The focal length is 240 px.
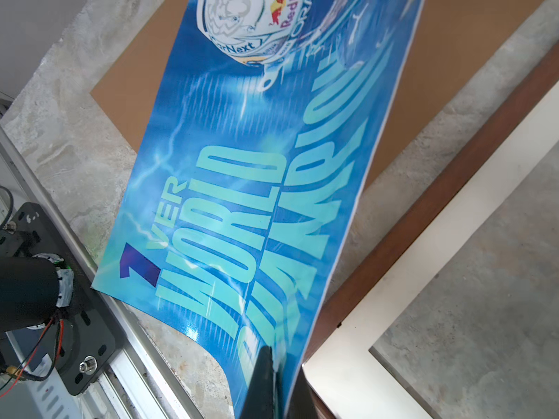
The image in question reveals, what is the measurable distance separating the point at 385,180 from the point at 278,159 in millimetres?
95

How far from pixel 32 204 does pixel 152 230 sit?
20.0 centimetres

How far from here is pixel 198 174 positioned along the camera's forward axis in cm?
18.1

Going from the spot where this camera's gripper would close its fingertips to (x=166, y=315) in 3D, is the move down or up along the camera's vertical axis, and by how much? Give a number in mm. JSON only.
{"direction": "down", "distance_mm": 26}

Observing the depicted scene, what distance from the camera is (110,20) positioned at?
0.316m

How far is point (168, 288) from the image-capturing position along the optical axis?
0.627 feet

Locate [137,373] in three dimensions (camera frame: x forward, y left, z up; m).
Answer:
(0.217, 0.136, -0.148)

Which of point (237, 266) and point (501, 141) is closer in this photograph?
point (237, 266)

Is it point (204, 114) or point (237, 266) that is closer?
point (237, 266)

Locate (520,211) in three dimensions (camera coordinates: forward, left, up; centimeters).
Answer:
(16.8, -17.5, -0.1)

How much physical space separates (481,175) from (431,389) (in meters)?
0.153

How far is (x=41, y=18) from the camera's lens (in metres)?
0.348

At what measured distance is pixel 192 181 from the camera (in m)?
0.184

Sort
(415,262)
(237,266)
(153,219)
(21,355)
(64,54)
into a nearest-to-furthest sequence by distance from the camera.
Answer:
(237,266) < (415,262) < (153,219) < (21,355) < (64,54)

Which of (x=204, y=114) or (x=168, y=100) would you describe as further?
(x=168, y=100)

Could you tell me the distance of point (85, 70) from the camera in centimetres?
31.1

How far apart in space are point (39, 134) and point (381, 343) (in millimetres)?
452

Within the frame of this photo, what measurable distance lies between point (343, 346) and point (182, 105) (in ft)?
0.752

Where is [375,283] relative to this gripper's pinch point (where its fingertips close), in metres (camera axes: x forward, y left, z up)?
(0.091, -0.076, 0.001)

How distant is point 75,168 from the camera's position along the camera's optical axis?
287 mm

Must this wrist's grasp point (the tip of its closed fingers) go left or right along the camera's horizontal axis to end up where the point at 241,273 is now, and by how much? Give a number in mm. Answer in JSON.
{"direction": "left", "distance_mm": 25}

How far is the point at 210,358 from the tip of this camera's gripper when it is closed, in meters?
0.146

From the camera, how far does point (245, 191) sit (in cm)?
16.2

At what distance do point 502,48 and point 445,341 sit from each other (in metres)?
0.217

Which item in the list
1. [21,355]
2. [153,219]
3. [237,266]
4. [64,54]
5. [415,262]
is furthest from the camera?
[64,54]

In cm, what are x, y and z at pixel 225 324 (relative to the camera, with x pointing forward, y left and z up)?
(15.3, 3.6, -7.2)

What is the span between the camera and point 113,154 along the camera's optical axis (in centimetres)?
27.3
